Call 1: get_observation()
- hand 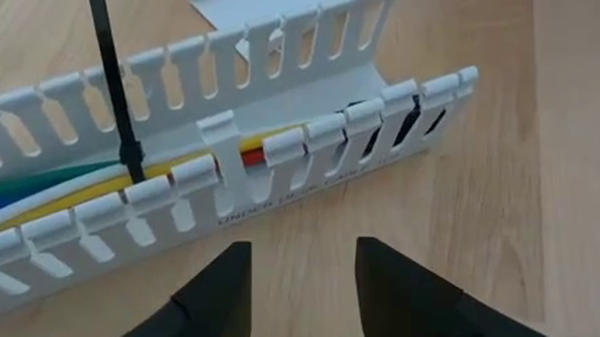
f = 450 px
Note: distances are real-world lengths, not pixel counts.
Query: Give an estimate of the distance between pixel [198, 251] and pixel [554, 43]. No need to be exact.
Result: 8 inches
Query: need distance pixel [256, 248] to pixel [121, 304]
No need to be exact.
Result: 2 inches
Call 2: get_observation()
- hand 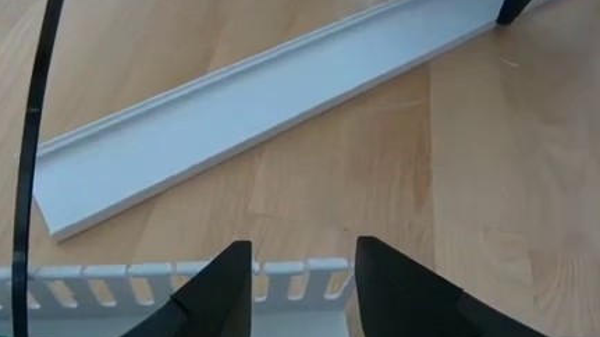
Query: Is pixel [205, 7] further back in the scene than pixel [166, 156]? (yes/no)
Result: yes
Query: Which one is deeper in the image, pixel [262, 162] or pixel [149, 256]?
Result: pixel [262, 162]
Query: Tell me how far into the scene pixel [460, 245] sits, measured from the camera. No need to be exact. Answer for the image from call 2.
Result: 8 inches
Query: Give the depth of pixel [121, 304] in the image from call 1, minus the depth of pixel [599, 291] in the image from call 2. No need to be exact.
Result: -2 inches
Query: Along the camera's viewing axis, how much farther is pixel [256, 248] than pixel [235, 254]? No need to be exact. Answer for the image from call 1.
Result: 3 inches
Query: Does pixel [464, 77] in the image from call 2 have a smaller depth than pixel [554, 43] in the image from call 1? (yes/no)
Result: no
